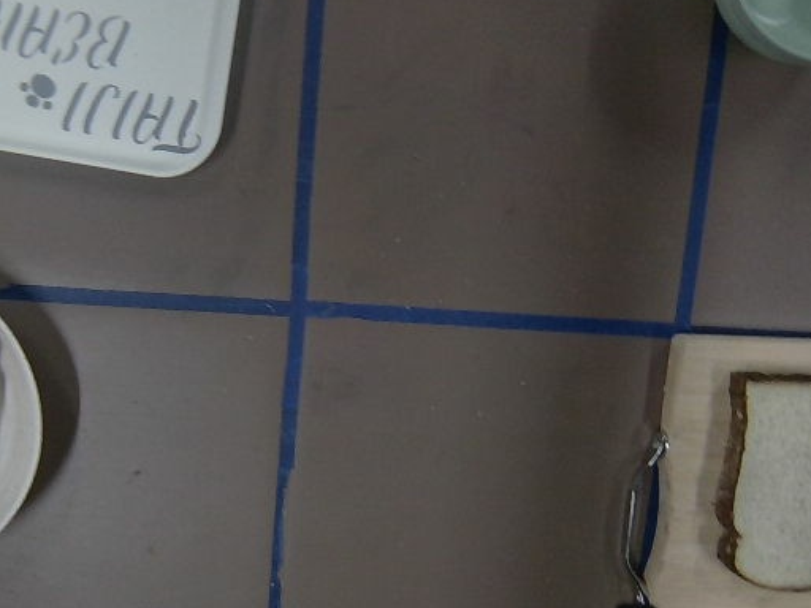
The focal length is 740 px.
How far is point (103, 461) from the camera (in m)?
0.463
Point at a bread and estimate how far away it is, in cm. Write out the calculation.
Location: (776, 490)
Edge pixels: (775, 376), (775, 588)
Span in the image = 588 - 376 = 212 px
Actual span ≈ 13.4 cm
Distance from the camera = focal length * actual span / span in the image = 740 * 13.4 / 212 = 46.8 cm
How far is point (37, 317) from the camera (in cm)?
44.8
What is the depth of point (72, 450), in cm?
46.1
